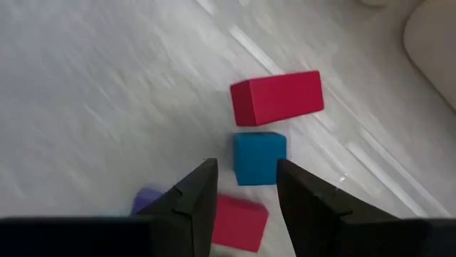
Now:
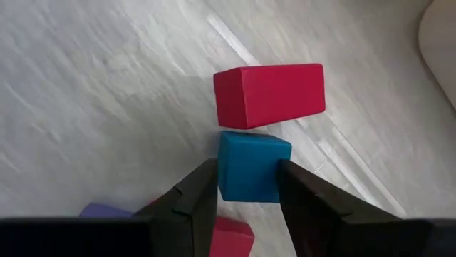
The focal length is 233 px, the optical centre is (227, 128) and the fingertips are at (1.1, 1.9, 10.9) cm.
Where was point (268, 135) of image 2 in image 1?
[272, 133]
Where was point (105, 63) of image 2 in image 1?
[147, 81]
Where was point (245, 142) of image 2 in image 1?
[252, 140]
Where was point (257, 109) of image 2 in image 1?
[264, 110]
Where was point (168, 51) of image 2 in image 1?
[193, 69]
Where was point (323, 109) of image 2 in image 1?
[322, 108]
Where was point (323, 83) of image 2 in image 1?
[320, 87]
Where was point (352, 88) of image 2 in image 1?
[350, 88]
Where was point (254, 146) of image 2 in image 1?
[260, 143]
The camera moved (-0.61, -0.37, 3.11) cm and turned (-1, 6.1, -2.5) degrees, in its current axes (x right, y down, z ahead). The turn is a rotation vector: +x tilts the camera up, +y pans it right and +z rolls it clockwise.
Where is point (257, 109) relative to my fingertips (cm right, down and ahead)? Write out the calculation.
Match in image 1: (264, 110)
Lens distortion: small
With the camera's turn undone = (264, 110) rotated by (1, -6.1, 2.5) degrees = (240, 107)
Parallax in x = 240 − 257 = -17 px
Pixels from centre = 240 − 227 = 13 px
Depth = (focal length × move right − pixels from centre × move ahead) / parallax = (233 × (-0.61) − 13 × 3.11) / (-17) = (-142.13 − 40.43) / (-17) = -182.56 / (-17) = 10.7 cm
Right of the camera = (x − centre x) × depth / focal length = (257 − 227) × 10.7 / 233 = 1.4 cm
Down from the camera = (y − centre y) × depth / focal length = (109 − 128) × 10.7 / 233 = -0.9 cm
From the fingertips = (right, down, depth) − fingertips = (1.4, -0.9, 10.7) − (1.1, 1.9, 10.9) = (0.3, -2.8, -0.2) cm
Between the fingers? no
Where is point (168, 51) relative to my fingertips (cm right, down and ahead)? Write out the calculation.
Match in image 1: (193, 69)
Lens distortion: small
With the camera's turn undone = (193, 69) rotated by (1, -6.1, 2.5) degrees = (170, 61)
Parallax in y = 61 − 51 = 10 px
Pixels from centre = 61 − 128 = -67 px
Depth = (focal length × move down − pixels from centre × move ahead) / parallax = (233 × (-0.37) − (-67) × 3.11) / 10 = (-86.21 − (-208.37)) / 10 = 122.16 / 10 = 12.2 cm
Right of the camera = (x − centre x) × depth / focal length = (168 − 227) × 12.2 / 233 = -3.1 cm
Down from the camera = (y − centre y) × depth / focal length = (51 − 128) × 12.2 / 233 = -4.0 cm
From the fingertips = (right, down, depth) − fingertips = (-3.1, -4.0, 12.2) − (1.1, 1.9, 10.9) = (-4.2, -5.9, 1.3) cm
Between the fingers? no
